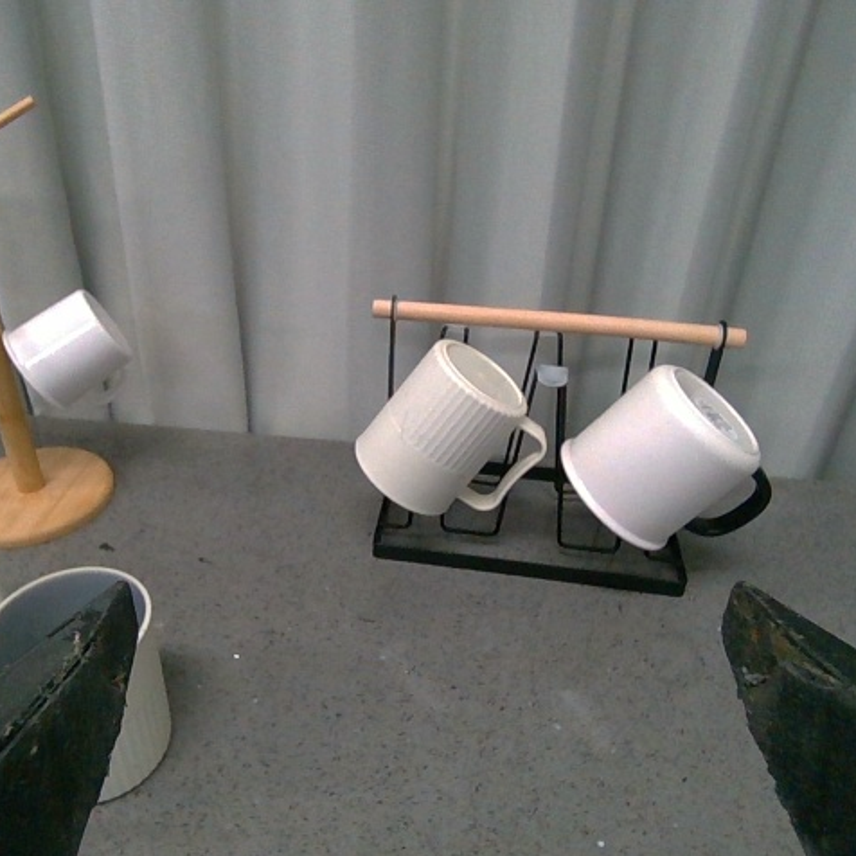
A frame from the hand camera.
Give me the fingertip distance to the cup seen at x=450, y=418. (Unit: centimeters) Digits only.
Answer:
36
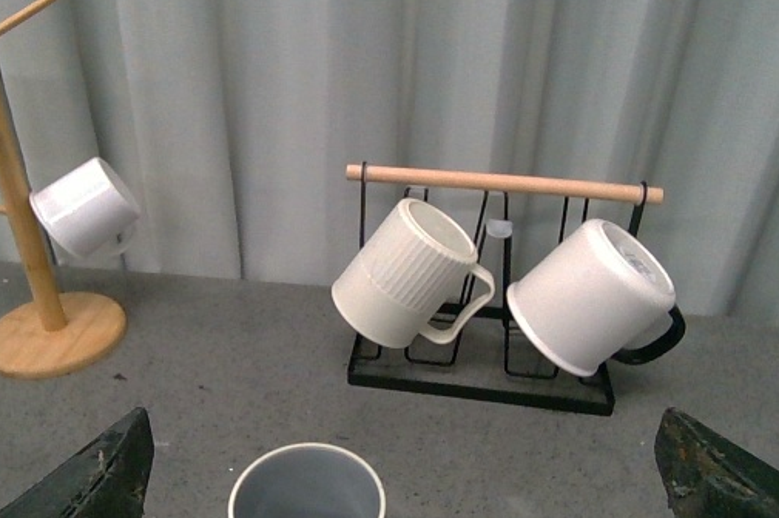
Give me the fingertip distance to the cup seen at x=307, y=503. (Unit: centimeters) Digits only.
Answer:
30
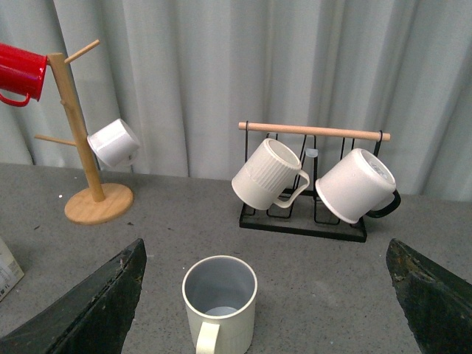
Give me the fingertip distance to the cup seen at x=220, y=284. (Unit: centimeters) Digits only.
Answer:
30
